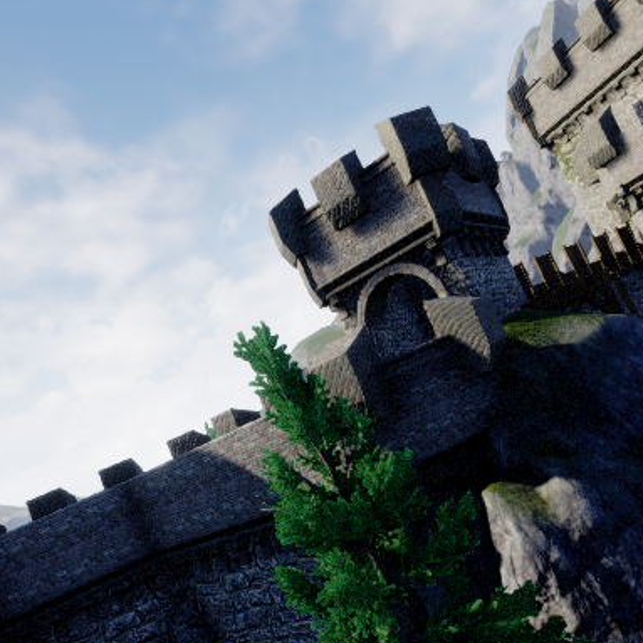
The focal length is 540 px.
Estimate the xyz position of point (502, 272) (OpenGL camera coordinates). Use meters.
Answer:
(6.43, 1.68, -18.44)

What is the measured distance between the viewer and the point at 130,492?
18863 millimetres

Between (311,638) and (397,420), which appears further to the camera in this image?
(311,638)

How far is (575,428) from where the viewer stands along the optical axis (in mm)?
12141

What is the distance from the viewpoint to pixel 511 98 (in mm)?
32106

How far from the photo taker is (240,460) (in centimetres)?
1560

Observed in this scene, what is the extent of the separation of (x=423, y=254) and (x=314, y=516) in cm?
1085

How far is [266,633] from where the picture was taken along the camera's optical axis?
16.6 meters

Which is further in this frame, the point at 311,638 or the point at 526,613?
the point at 311,638

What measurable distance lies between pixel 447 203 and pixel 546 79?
19.5m

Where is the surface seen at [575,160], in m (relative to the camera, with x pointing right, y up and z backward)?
(13.44, 8.46, -27.53)

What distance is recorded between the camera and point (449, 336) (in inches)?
524

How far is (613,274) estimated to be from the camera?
76.1 feet

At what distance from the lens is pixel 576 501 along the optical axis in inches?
427

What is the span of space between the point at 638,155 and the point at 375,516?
22397 mm

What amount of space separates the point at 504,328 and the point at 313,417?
28.8 ft

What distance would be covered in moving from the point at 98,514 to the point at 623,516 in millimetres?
16173

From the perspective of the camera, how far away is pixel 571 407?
12.6 metres

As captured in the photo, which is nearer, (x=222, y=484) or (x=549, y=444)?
(x=549, y=444)

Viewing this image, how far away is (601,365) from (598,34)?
2150cm

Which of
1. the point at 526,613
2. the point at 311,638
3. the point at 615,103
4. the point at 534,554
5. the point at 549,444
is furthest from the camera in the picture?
the point at 615,103

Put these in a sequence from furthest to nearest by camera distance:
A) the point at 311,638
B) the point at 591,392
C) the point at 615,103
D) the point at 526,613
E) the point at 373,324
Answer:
the point at 615,103
the point at 373,324
the point at 311,638
the point at 591,392
the point at 526,613

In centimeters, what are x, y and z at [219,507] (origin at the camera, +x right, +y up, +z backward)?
(-302, -567, -1638)
